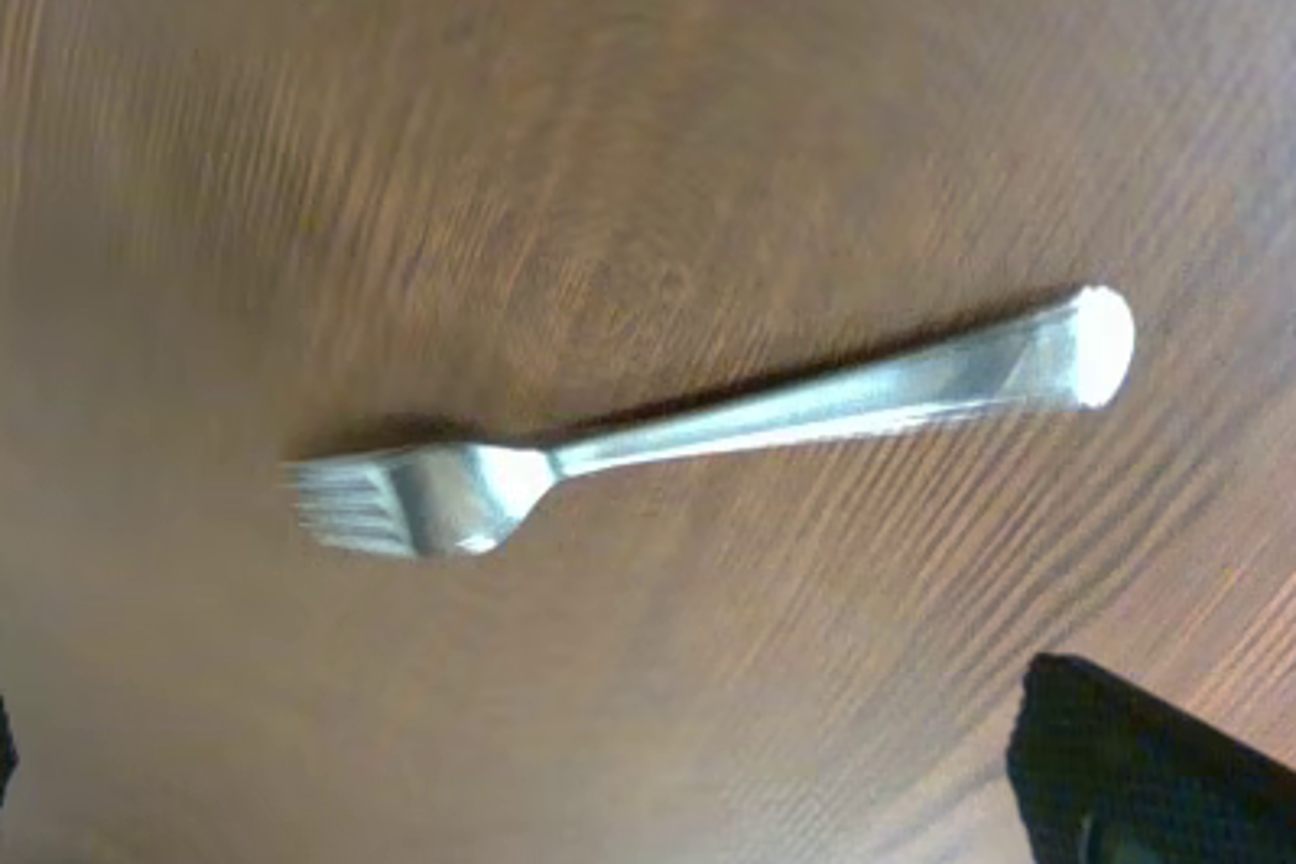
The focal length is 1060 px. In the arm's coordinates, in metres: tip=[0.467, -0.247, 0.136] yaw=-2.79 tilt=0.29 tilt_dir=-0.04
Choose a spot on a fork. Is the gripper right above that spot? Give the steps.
Fork: pixel (417, 501)
Going straight down, the gripper lands at: (678, 285)
Gap right in the image ≈ -0.058 m
Gap up in the image ≈ -0.060 m
Image right, in the arm's axes = (cos(yaw), sin(yaw)) = (cos(-2.79), sin(-2.79)) = (-0.939, -0.344)
Image up, in the arm's axes = (-sin(yaw), cos(yaw)) = (0.344, -0.939)
Move = gap right × image right + gap up × image up = -0.058 × (-0.939, -0.344) + (-0.060) × (0.344, -0.939) = (0.034, 0.076) m
Goal = tip + move = (0.467, -0.247) + (0.034, 0.076) = (0.501, -0.171) m
Length of the move = √(0.034² + 0.076²) = 0.083 m
Lined up (within 0.02 m)? 0.083 ≥ 0.02, so no
